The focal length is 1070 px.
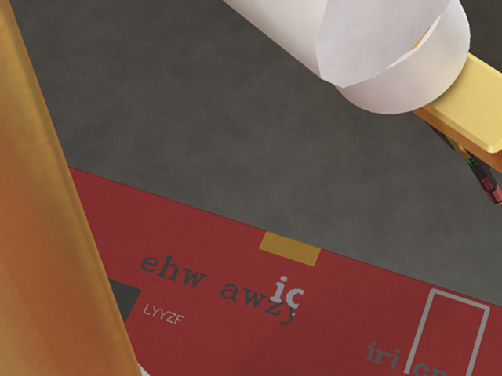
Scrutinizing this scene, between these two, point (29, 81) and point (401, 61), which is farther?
point (401, 61)

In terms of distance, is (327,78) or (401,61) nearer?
(327,78)

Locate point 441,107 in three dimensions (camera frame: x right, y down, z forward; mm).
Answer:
(87, -37, 487)

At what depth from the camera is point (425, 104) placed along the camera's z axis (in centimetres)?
48.7

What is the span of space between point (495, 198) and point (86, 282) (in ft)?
1.422

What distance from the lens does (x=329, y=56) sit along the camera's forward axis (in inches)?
14.61

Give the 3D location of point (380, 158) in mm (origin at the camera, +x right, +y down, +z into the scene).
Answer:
(222, -51, 1841)

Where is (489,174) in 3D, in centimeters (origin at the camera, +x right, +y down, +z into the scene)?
(15.0, -0.9, 67.2)

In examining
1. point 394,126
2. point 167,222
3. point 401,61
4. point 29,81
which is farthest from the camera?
point 394,126

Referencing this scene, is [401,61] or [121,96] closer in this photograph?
[401,61]

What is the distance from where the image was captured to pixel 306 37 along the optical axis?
0.360 meters

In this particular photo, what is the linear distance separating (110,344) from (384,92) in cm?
16.9

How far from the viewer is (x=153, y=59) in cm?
196.7

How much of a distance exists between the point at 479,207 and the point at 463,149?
1197mm

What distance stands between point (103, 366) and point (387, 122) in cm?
154.4

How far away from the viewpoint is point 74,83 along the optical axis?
6.347 ft

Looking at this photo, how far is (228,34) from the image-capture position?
200.2 cm

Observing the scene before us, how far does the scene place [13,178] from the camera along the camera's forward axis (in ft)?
0.886

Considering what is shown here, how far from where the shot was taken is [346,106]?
1906 mm

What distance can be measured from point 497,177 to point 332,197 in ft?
0.938

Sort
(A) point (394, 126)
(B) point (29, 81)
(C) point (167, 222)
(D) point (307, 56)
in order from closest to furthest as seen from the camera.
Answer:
(B) point (29, 81), (D) point (307, 56), (C) point (167, 222), (A) point (394, 126)

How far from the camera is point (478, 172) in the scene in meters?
0.658

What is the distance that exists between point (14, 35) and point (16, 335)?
10.5cm
